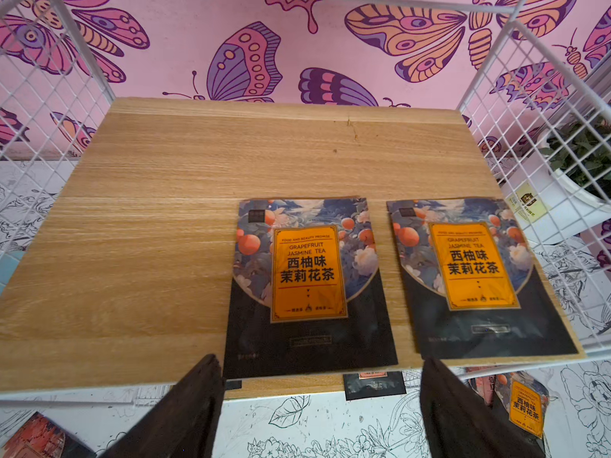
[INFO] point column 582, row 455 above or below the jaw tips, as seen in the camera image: below
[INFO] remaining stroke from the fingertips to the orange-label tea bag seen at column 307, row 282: 1.8 inches
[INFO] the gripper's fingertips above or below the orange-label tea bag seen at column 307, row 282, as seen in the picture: below
